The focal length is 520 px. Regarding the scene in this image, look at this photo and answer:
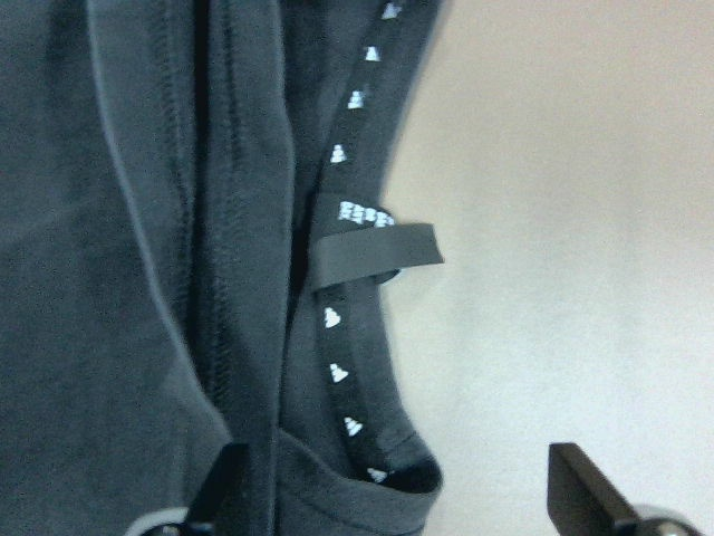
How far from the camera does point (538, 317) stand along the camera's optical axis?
201 mm

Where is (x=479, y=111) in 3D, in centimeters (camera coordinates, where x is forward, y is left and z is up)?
(21.3, -5.0, 6.4)

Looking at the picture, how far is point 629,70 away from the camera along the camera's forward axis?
0.240m

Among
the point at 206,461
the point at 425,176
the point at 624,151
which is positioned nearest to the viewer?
the point at 206,461

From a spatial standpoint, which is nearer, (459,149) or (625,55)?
(459,149)

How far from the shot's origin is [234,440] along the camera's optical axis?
6.08 inches

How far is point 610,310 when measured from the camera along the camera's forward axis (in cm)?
21.0

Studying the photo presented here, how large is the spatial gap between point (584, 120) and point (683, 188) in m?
0.057

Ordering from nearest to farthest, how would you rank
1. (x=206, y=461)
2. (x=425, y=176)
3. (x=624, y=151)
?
(x=206, y=461) → (x=425, y=176) → (x=624, y=151)

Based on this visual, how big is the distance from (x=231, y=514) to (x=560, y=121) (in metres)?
0.198

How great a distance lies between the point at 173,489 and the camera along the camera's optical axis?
0.155 metres

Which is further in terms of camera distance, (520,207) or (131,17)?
(520,207)

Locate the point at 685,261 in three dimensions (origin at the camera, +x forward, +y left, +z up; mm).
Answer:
(226, -143, 2)

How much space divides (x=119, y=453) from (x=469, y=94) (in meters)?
0.183

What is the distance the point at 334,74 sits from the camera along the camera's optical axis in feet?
0.643

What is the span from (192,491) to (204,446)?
14mm

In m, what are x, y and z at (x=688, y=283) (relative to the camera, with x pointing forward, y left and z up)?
(0.224, -0.143, -0.007)

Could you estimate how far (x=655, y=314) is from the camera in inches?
8.48

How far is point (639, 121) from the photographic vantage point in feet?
0.772

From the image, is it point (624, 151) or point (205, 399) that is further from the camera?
point (624, 151)

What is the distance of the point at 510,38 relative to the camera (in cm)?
22.5

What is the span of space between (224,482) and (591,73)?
0.740ft

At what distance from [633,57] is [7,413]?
286mm
